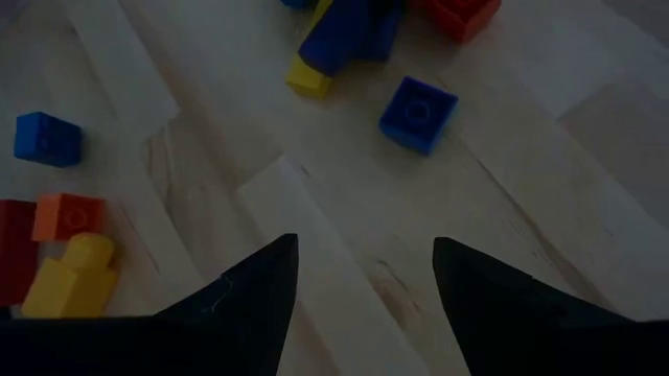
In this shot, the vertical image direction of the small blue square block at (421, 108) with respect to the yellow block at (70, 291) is up.
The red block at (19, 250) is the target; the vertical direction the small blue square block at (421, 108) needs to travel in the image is down.
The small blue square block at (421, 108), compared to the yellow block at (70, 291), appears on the right side in the image.
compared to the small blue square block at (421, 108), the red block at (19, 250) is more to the left in this shot.
